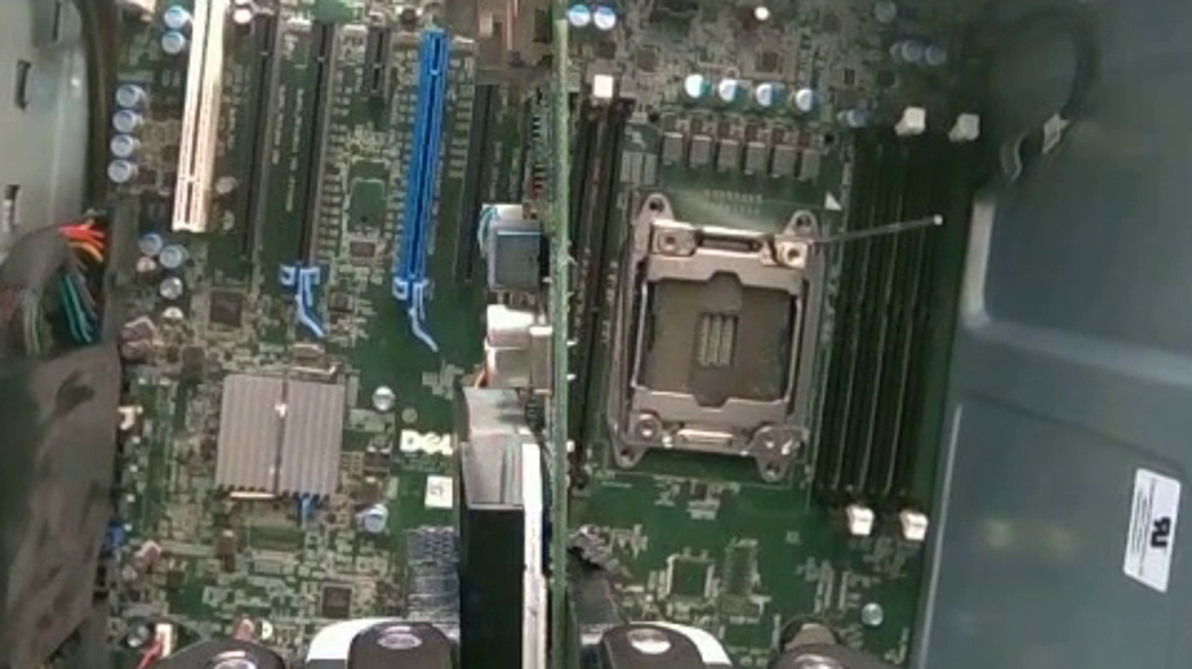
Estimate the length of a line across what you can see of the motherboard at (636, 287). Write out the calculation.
True size ≈ 30.9 cm
Endpoints: (126, 278), (953, 294)
Size in pixels = sqrt((953 - 126)^2 + (294 - 278)^2) = 827 px
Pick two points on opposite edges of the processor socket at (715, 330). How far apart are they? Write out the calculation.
True size ≈ 8.4 cm
Endpoints: (703, 451), (726, 227)
Size in pixels = sqrt((726 - 703)^2 + (451 - 227)^2) = 225 px
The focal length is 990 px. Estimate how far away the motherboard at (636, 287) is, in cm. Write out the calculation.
Distance = focal length * true size / size in pixels = 990 * 30.9 / 827 = 37.0 cm
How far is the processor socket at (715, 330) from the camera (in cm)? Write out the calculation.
Distance = focal length * true size / size in pixels = 990 * 8.4 / 225 = 37.0 cm
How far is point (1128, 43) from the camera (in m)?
0.293
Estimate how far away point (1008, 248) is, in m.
0.350
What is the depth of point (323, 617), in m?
0.371
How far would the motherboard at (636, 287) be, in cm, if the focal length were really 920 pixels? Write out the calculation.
Distance = focal length * true size / size in pixels = 920 * 30.9 / 827 = 34.4 cm
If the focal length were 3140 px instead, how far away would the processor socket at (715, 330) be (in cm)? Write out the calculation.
Distance = focal length * true size / size in pixels = 3140 * 8.4 / 225 = 117.2 cm
